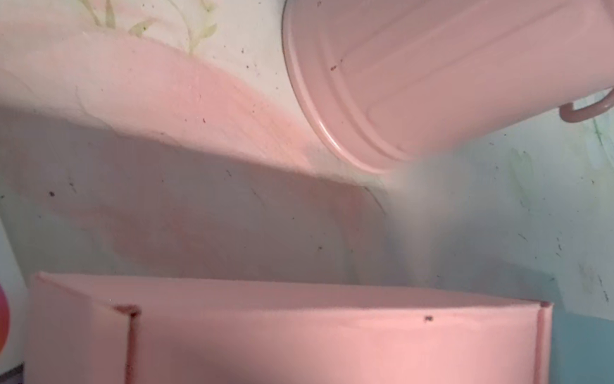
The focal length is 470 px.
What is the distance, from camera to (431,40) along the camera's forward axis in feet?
0.57

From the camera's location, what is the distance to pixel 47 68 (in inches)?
5.08

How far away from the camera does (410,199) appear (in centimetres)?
25.2

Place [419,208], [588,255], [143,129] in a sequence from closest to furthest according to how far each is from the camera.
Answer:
[143,129], [419,208], [588,255]

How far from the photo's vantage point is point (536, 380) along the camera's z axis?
15.9cm

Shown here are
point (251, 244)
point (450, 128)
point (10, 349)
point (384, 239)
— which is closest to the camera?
point (10, 349)

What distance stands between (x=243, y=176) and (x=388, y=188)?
3.55 inches

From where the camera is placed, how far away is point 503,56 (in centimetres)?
16.8

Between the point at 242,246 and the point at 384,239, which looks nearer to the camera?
the point at 242,246

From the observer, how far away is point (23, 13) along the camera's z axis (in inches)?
5.05

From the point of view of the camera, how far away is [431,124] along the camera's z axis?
196 mm

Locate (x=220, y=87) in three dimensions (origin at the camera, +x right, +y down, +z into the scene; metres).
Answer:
(-0.034, -0.035, 0.177)

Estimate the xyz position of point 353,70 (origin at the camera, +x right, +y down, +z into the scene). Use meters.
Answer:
(0.015, -0.041, 0.191)

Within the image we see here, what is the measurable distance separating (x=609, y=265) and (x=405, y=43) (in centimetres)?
36.4

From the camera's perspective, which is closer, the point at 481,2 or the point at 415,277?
the point at 481,2

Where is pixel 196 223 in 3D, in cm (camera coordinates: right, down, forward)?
(-3.8, 1.0, 15.4)

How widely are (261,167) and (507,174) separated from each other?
218mm

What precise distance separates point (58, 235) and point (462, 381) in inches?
4.49

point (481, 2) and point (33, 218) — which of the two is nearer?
point (33, 218)

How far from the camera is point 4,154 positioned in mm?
114

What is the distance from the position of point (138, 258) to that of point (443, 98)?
0.390ft

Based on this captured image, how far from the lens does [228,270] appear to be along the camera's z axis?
0.16 m

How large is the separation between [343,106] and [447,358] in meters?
0.10
